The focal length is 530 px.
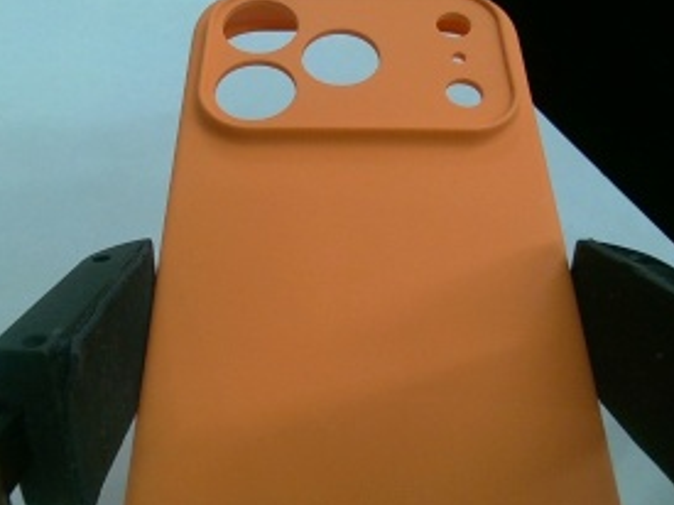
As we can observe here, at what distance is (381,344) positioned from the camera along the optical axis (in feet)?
0.26

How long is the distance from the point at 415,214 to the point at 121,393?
2.11 inches

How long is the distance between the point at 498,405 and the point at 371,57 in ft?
1.10

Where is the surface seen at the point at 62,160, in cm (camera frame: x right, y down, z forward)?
(-10.6, -3.6, 20.0)

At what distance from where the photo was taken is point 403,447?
0.07 m

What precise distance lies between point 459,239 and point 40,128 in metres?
0.19

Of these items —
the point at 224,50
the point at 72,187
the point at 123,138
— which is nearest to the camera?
the point at 224,50

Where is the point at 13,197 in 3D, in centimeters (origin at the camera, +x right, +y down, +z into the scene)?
(-11.4, -2.0, 18.1)

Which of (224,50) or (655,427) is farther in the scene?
(224,50)

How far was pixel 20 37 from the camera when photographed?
9.01 inches

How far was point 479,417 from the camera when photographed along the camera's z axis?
77 mm

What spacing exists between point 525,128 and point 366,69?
28.1 cm

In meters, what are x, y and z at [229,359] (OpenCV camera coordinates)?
(-0.016, 0.016, 0.078)

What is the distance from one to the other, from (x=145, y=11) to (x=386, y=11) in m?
0.22

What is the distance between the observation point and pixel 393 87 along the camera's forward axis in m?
0.10

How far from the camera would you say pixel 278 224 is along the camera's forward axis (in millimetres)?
88

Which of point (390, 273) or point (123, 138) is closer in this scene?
point (390, 273)

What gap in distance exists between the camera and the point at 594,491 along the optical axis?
7.3 cm

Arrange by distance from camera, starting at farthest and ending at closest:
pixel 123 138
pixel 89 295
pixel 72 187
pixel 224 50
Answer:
1. pixel 123 138
2. pixel 72 187
3. pixel 224 50
4. pixel 89 295

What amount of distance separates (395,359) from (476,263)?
21 millimetres

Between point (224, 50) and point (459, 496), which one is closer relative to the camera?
point (459, 496)

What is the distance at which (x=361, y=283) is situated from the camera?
0.08 m

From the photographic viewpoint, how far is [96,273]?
0.08m
